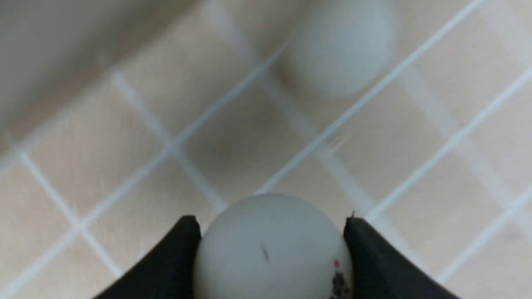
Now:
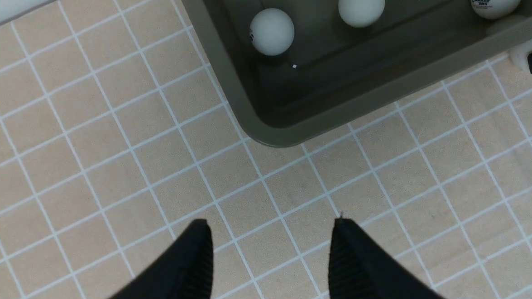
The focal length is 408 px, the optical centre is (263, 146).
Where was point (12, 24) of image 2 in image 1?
out of view
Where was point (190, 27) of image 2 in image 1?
out of view
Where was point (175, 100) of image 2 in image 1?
out of view
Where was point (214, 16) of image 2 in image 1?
out of view
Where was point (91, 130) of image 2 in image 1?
out of view
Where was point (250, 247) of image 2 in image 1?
out of view
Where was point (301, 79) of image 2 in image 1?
out of view
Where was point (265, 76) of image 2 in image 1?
out of view
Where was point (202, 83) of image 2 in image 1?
out of view
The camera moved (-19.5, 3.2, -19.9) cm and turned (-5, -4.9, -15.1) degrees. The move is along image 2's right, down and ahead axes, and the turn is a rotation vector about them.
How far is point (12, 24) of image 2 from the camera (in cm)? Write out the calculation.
Same point in image 1: out of view, so can't triangulate
Depth by eye ≈ 38.7 cm
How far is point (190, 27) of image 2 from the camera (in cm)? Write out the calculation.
Same point in image 1: out of view, so can't triangulate
Depth by eye ≈ 38.8 cm
